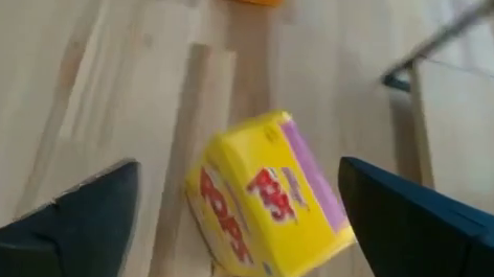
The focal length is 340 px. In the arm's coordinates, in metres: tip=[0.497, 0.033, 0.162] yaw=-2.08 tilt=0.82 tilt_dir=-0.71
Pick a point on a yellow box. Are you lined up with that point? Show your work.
Yellow box: pixel (273, 199)
Spot straight below the gripper: (181, 230)
Error right in the image ≈ 0.024 m
Error up in the image ≈ 0.000 m
Image right, in the arm's axes = (cos(yaw), sin(yaw)) = (cos(-2.08), sin(-2.08)) = (-0.487, -0.873)
Image up, in the arm's axes = (-sin(yaw), cos(yaw)) = (0.873, -0.487)
Move = error right · image right + error up · image up = 0.024 · (-0.487, -0.873) + 0.000 · (0.873, -0.487) = (-0.012, -0.021) m
Target = tip + move = (0.497, 0.033) + (-0.012, -0.021) = (0.485, 0.012) m
Length of the move = √((-0.012)² + (-0.021)²) = 0.024 m
Lined up (within 0.02 m)? 0.024 ≥ 0.02, so no
